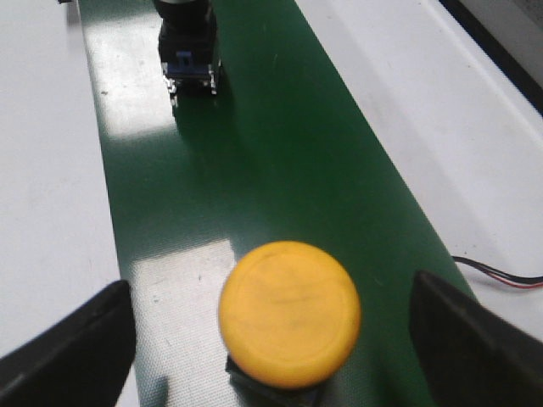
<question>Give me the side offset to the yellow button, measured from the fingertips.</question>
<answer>Right by 0.3 centimeters</answer>
